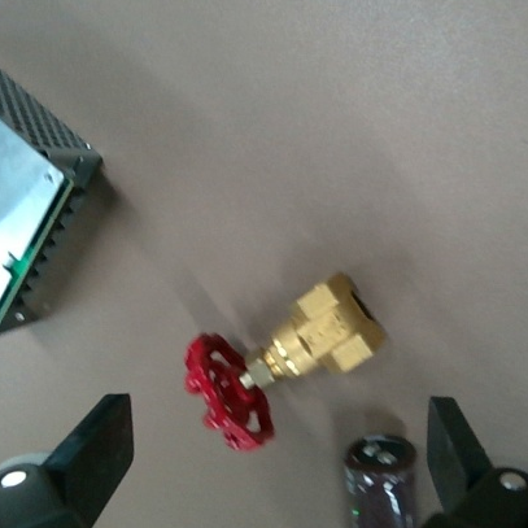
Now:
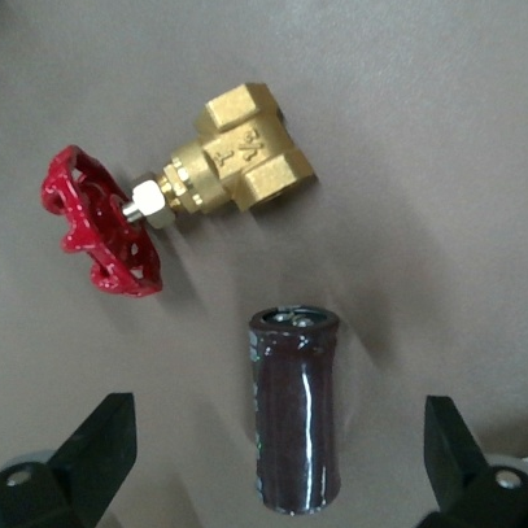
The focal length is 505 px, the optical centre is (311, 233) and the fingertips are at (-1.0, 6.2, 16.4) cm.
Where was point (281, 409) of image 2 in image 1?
out of view
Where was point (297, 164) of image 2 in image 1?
[372, 336]
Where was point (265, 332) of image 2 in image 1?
[357, 472]
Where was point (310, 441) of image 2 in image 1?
out of view
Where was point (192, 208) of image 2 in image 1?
[293, 375]
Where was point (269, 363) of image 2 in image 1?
[363, 498]
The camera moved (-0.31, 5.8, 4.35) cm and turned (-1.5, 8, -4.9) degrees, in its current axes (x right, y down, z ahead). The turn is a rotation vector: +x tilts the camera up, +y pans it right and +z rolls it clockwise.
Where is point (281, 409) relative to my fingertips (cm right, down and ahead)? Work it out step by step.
Same point in image 1: out of view, so can't triangulate
Depth by eye: about 15.8 cm
Right of the camera = (x - centre x) * depth / focal length = (281 - 311) * 15.8 / 505 = -0.9 cm
Down from the camera = (y - centre y) * depth / focal length = (409 - 233) * 15.8 / 505 = 5.5 cm
From the fingertips = (right, down, depth) - fingertips = (-0.9, 5.5, 15.8) - (-1.0, 6.2, 16.4) = (0.1, -0.7, -0.6) cm
If I closed now, would that point be between the fingertips? yes
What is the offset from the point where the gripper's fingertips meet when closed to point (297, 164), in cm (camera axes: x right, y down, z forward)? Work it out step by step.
Same point in image 1: (372, 336)
Lens distortion: small
Corrected for the turn = (372, 336) rotated by (1.5, -8, 4.9) degrees = (293, 324)
Disparity in y = 324 - 164 = 160 px
Pixels from centre = 324 - 233 = 91 px
Depth = (focal length * move down - pixels from centre * move ahead) / disparity = (505 * 5.8 - 91 * 4.35) / 160 = (2929 - 395.85) / 160 = 2533.15 / 160 = 15.8 cm
Right of the camera = (x - centre x) * depth / focal length = (297 - 311) * 15.8 / 505 = -0.4 cm
Down from the camera = (y - centre y) * depth / focal length = (164 - 233) * 15.8 / 505 = -2.2 cm
From the fingertips = (right, down, depth) - fingertips = (-0.4, -2.2, 15.8) - (-1.0, 6.2, 16.4) = (0.6, -8.4, -0.6) cm
If I closed now, would that point be between the fingertips? no
